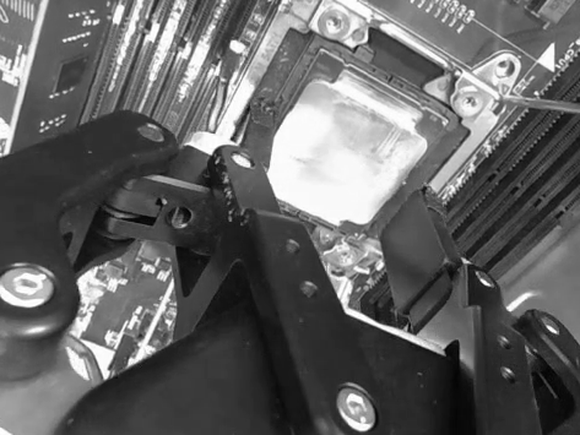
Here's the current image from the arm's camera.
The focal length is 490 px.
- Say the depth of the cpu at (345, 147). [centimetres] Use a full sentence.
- The depth of the cpu at (345, 147) is 14.9 centimetres.
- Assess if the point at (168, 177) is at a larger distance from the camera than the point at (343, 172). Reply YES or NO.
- NO.
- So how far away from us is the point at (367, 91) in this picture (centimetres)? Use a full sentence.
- Along the camera's viewing axis, the point at (367, 91) is 14.0 centimetres out.
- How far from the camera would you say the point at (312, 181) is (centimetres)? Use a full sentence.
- The point at (312, 181) has a depth from the camera of 15.8 centimetres.
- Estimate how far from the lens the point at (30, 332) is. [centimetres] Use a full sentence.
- The z-distance from the camera to the point at (30, 332) is 5.7 centimetres.
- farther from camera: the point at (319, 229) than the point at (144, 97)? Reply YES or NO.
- YES.
